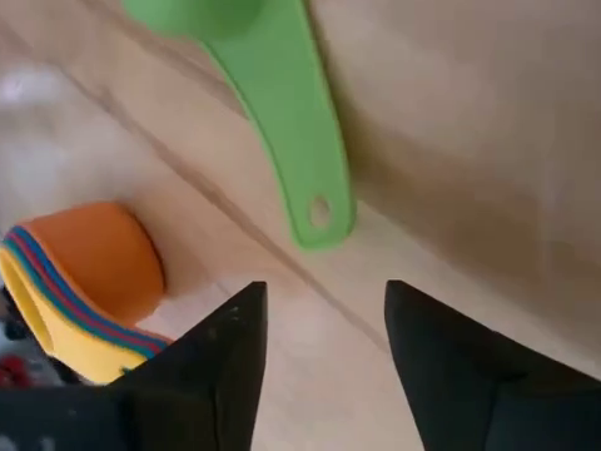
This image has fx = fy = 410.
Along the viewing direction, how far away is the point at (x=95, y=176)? ~26.0 cm
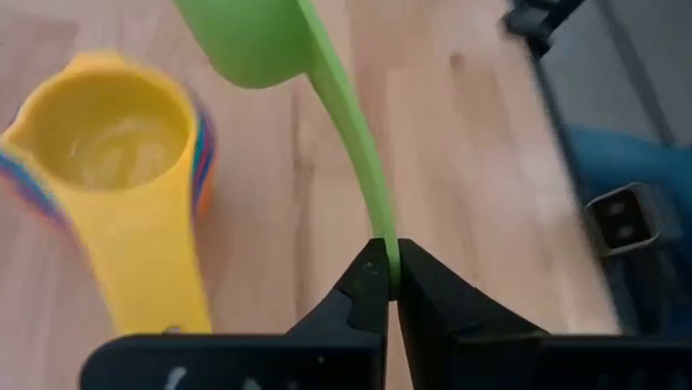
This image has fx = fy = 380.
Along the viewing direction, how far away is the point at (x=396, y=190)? ~26.3 cm
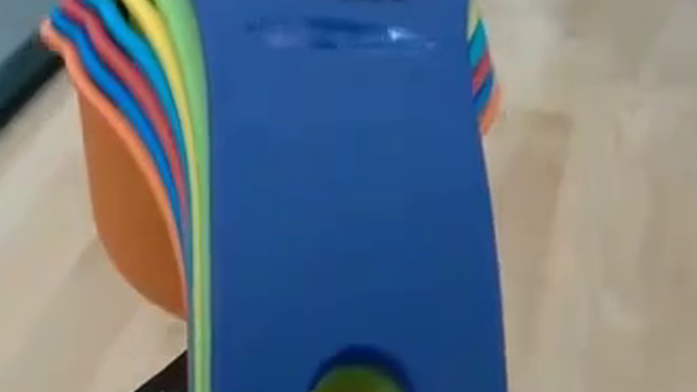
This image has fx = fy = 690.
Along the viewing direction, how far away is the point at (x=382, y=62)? ~9.4 cm
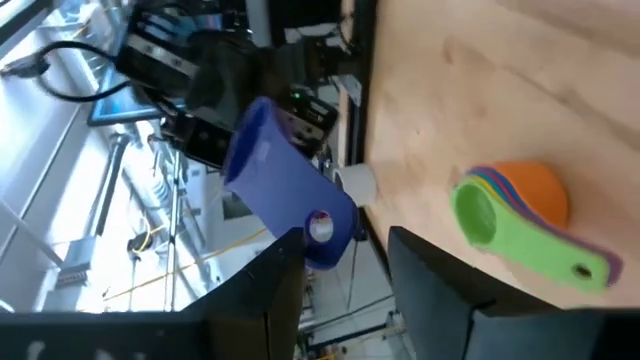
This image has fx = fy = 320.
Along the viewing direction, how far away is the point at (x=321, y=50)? ~60.4 cm
